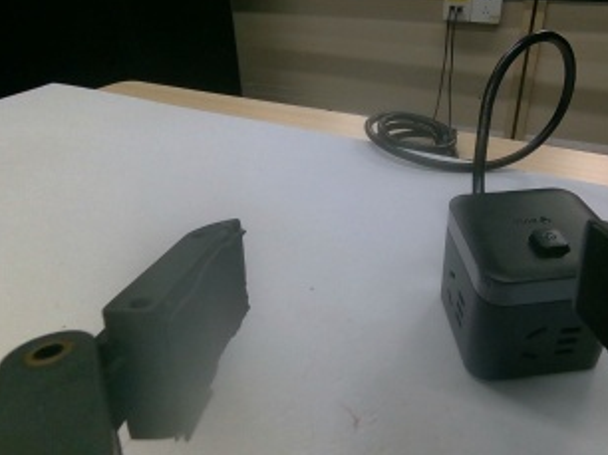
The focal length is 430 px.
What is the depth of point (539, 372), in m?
0.177
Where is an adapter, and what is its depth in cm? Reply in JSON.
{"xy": [515, 231], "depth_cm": 17.0}
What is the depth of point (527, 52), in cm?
127.6
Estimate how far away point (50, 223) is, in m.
0.284
